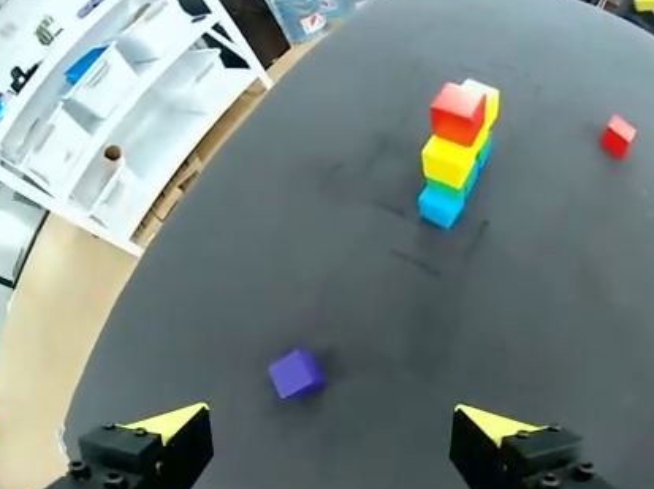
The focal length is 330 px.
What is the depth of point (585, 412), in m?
0.198
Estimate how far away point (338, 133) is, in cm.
35.4
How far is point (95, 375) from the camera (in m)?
0.370
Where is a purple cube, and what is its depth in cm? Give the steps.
Pixel: (295, 372)
Edge pixels: (289, 353), (304, 395)
Size in the image = sqrt((304 - 289)^2 + (395 - 353)^2) = 45 px
Physical size: about 3.5 cm
Depth = focal length * physical size / size in the image = 330 * 3.5 / 45 = 25.7 cm
